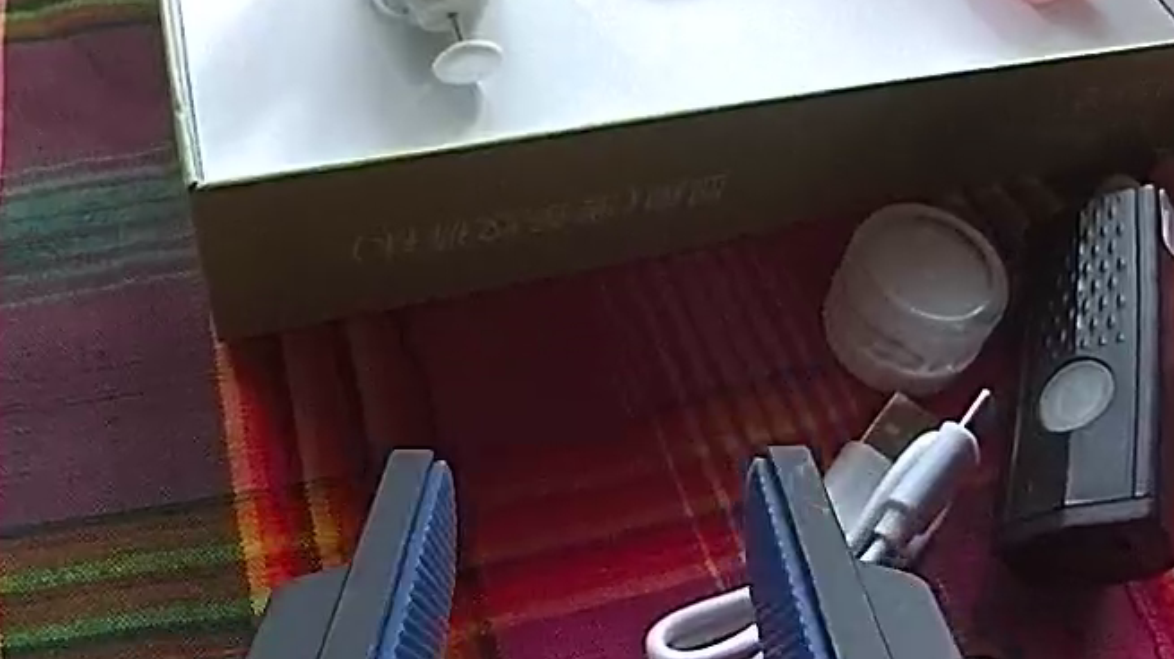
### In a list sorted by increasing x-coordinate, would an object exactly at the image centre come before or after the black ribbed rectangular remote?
Before.

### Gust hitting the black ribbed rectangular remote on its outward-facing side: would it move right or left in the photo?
Left.

